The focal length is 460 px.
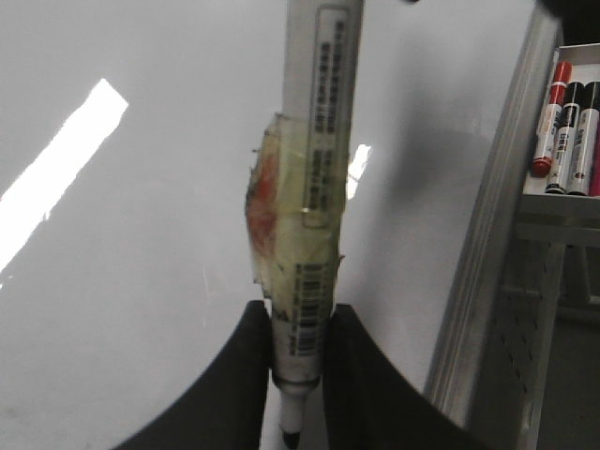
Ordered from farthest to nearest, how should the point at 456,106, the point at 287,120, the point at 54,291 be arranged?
1. the point at 456,106
2. the point at 54,291
3. the point at 287,120

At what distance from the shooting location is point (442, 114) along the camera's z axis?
242 mm

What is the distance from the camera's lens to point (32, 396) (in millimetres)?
150

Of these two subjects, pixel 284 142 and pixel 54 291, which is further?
pixel 54 291

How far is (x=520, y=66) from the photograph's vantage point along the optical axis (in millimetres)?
272

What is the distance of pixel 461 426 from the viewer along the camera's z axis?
0.568 feet

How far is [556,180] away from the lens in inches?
15.94

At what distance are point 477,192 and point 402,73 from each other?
0.074 m

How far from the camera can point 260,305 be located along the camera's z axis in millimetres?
110

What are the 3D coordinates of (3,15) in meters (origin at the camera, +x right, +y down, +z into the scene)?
(-0.134, -0.086, 0.210)

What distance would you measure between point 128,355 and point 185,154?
3.34 inches

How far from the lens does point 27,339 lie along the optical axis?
0.517 ft

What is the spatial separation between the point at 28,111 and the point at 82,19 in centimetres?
5.6

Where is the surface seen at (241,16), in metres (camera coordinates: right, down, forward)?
(-0.031, -0.100, 0.245)

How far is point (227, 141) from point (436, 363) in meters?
0.129

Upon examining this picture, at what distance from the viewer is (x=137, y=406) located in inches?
6.12

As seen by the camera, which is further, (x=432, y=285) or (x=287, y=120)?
(x=432, y=285)

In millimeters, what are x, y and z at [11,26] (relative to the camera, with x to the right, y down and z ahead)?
(-129, -81, 209)

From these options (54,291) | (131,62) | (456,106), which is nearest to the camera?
(54,291)

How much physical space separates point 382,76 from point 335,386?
18.6cm

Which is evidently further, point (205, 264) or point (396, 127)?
point (396, 127)

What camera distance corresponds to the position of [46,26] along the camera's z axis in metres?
0.213

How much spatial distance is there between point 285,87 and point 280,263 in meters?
0.036
